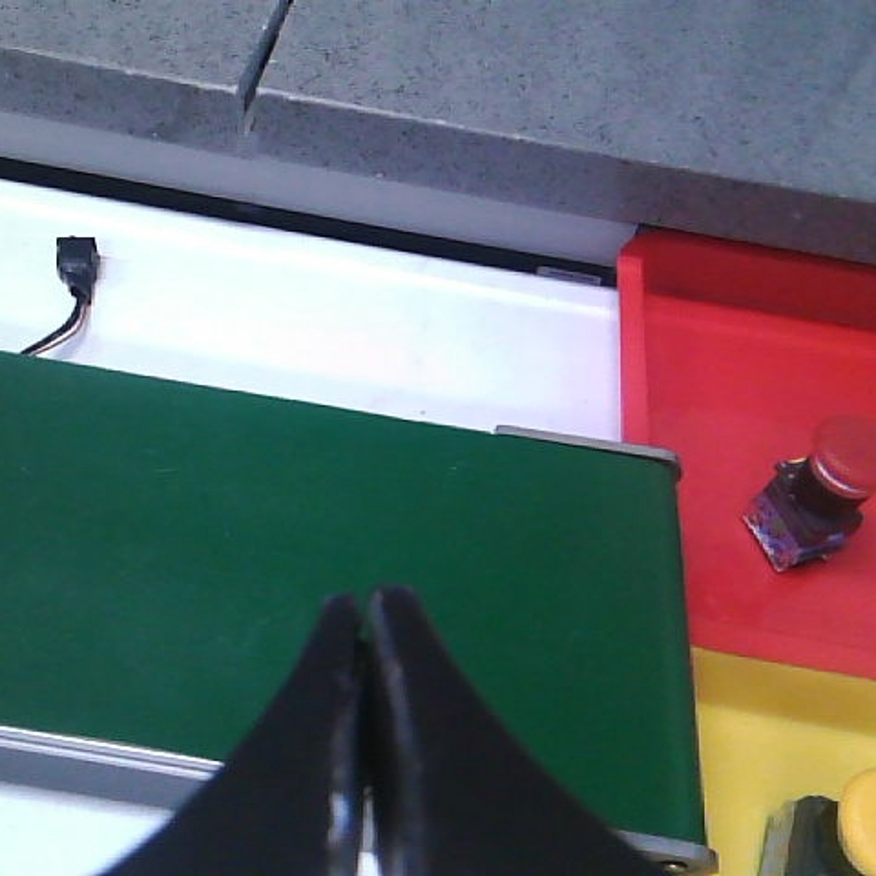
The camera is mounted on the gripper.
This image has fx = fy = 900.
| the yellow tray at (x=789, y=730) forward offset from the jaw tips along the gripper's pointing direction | 21.2 centimetres |
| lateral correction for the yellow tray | right 17.3 centimetres |
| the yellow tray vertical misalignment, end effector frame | down 18.4 centimetres |
